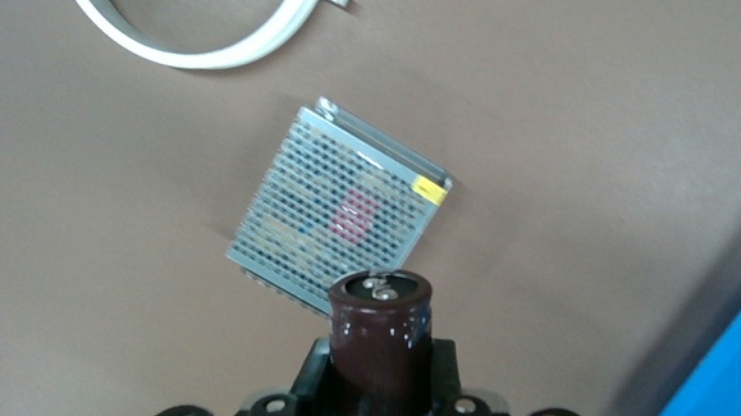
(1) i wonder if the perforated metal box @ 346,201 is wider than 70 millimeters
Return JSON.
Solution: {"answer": true}
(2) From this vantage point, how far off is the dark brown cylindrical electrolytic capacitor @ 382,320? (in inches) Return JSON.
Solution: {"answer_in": 5.3}
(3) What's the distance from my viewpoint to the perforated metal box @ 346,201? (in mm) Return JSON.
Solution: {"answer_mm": 304}
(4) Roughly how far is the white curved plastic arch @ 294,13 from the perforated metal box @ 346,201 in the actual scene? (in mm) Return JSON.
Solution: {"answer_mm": 117}
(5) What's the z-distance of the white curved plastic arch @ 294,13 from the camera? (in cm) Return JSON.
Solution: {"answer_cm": 29.7}
